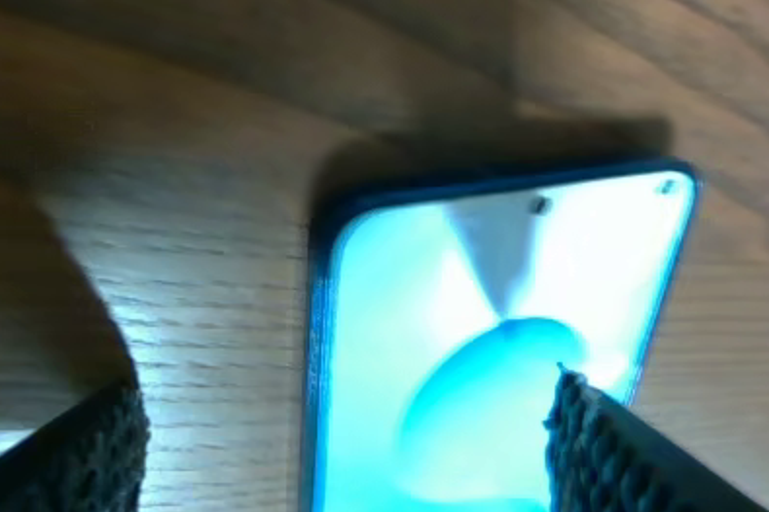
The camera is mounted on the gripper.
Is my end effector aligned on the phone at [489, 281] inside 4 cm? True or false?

true

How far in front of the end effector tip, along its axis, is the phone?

1.6 cm

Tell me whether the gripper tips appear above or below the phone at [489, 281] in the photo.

below

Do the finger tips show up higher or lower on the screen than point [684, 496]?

higher

